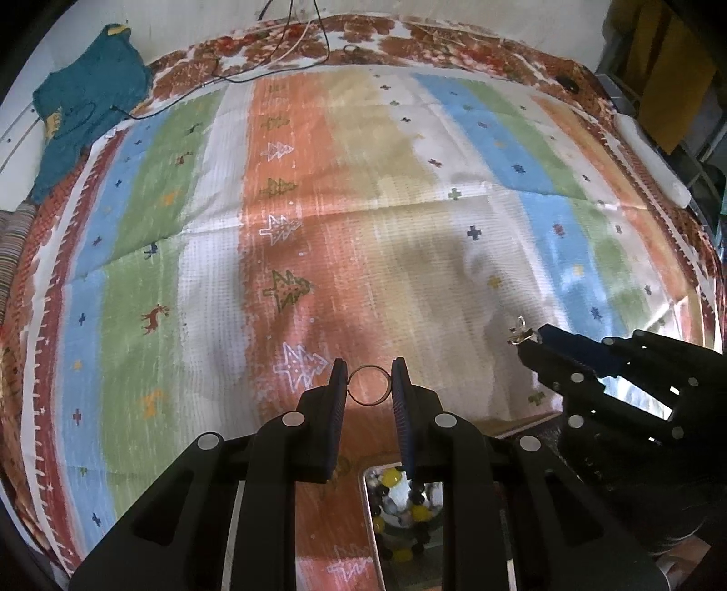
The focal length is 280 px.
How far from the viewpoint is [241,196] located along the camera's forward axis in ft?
0.889

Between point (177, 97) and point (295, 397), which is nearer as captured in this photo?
point (295, 397)

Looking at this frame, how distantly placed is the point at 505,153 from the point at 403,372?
39.8 centimetres

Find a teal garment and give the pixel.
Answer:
[87,105]

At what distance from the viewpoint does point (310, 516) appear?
15.4cm

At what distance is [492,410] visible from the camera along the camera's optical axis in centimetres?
20.7

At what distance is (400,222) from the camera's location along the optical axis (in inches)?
10.68

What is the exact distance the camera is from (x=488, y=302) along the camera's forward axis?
9.65 inches

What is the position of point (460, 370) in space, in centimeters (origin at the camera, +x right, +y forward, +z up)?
(7.7, 22.0, -5.9)

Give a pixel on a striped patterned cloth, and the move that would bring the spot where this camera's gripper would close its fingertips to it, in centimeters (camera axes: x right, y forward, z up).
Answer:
(355, 191), offset (-1.4, 15.3, 15.1)

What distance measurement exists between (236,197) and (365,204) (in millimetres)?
144

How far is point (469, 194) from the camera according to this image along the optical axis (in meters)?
0.293

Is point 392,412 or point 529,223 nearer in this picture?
point 392,412

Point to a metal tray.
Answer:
(369, 509)

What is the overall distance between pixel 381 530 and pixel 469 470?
16.7cm

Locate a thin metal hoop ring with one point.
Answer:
(369,385)

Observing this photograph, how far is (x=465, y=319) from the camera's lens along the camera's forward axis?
0.238m

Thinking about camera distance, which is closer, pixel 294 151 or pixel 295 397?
pixel 295 397

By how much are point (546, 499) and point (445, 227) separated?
0.263 meters

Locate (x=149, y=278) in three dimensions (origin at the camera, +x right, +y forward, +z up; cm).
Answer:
(-22.4, 22.1, 2.2)

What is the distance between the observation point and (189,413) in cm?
17.7
